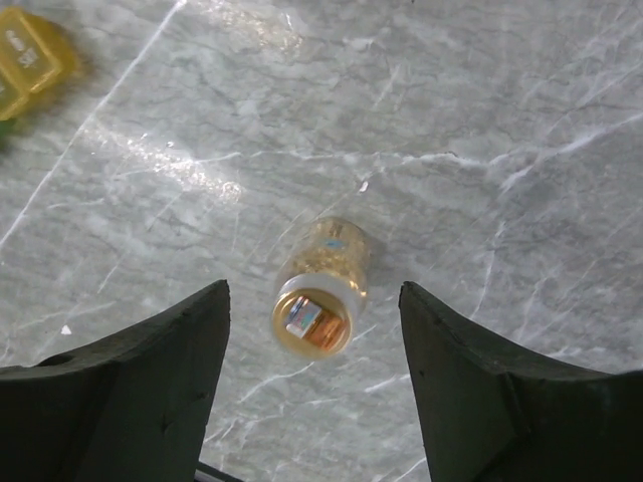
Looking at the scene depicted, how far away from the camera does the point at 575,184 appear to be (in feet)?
0.780

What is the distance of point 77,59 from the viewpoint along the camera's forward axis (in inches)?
9.72

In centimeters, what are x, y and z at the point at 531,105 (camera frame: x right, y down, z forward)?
(11.7, -7.7, 22.7)

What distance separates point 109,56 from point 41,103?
6.0cm

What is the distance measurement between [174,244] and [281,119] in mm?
117

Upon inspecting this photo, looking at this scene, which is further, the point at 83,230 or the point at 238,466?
the point at 238,466

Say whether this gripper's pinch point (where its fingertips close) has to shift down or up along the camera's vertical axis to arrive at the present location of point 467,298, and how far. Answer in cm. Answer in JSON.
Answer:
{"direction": "down", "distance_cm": 2.2}

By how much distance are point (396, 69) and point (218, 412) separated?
28.9 centimetres

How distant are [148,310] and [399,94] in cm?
23.7

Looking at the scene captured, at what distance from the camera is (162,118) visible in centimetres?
25.3

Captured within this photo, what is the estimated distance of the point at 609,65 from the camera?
21.6cm

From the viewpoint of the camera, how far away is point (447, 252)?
26.0 centimetres

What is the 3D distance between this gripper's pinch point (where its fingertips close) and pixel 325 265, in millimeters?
42

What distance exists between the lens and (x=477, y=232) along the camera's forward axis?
0.253 m

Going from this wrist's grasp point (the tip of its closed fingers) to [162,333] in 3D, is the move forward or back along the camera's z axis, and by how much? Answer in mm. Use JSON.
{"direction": "back", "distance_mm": 57}

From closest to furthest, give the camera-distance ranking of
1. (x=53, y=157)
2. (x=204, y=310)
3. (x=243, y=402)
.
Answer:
(x=204, y=310), (x=53, y=157), (x=243, y=402)

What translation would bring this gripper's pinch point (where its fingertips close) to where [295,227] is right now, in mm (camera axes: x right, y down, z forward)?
(-17, -26, 116)

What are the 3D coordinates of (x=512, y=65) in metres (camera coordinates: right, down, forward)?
(0.104, -0.098, 0.222)

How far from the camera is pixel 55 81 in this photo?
0.765ft

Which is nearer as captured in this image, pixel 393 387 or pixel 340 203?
pixel 340 203

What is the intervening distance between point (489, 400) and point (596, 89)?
0.228 meters

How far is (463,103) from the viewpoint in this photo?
0.231 meters

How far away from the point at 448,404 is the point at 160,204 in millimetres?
240

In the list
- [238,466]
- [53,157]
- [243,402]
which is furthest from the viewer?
[238,466]

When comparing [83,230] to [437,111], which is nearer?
[437,111]

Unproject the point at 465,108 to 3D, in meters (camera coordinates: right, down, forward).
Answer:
(0.080, -0.076, 0.231)

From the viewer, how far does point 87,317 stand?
1.010ft
